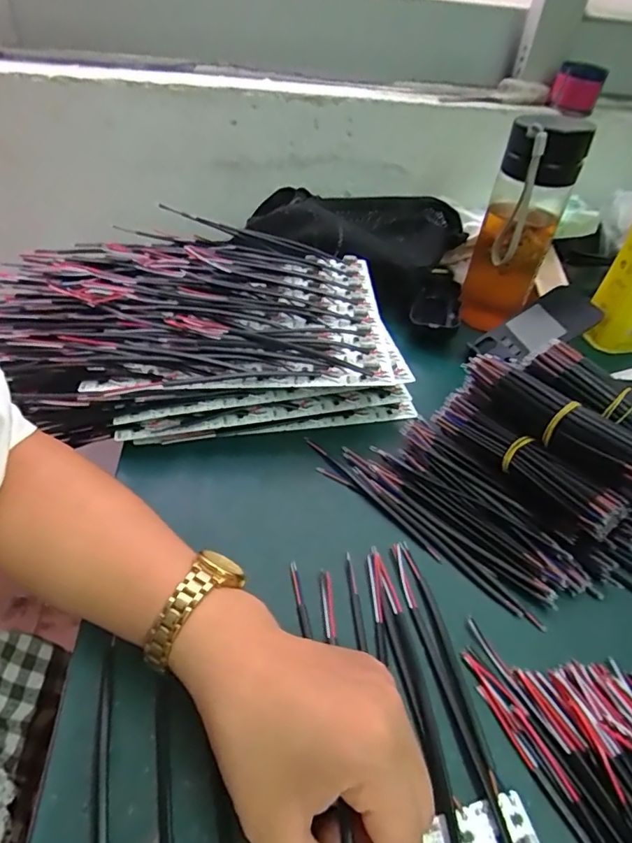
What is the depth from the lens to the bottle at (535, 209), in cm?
49.7
